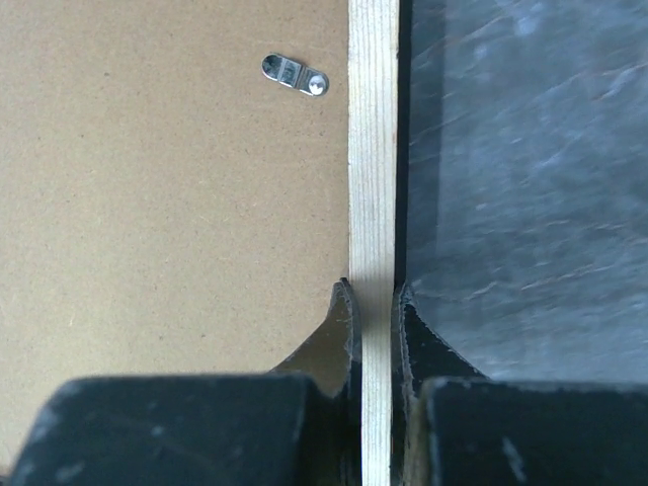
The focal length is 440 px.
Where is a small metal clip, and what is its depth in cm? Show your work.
Pixel: (287, 71)
Endpoints: (262, 61), (327, 89)
Apparent span = √((327 − 262)² + (89 − 61)²) = 71 px
True span ≈ 2.5 cm
Depth = focal length × true span / apparent span = 440 × 2.5 / 71 = 15.5 cm
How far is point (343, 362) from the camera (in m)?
0.082
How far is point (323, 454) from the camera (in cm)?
4.6
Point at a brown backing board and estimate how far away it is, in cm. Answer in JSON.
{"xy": [152, 167], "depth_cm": 17.2}
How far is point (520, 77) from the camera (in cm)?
13.8
